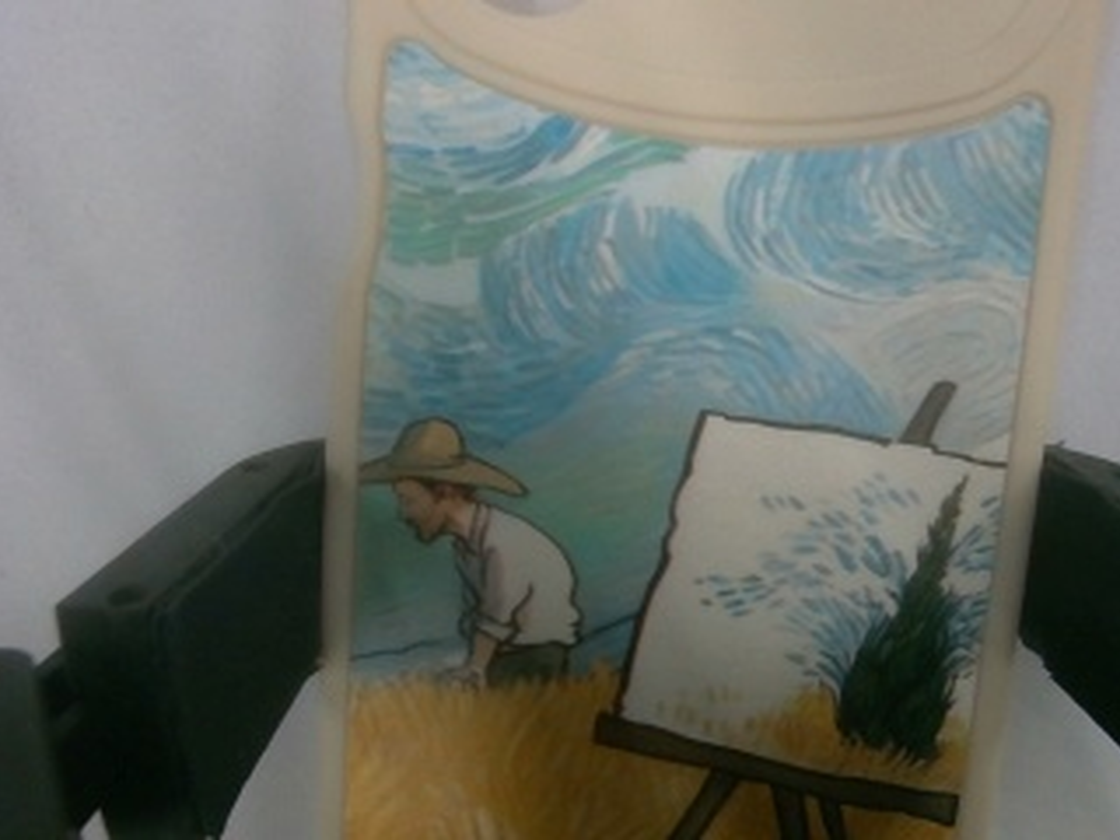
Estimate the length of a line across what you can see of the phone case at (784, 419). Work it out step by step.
True size ≈ 7.7 cm
Edge pixels: (334, 419), (1041, 419)
Apparent size = 1041 - 334 = 707 px
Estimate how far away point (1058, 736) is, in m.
0.09
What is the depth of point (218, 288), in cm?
9.8
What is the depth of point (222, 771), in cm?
6.4
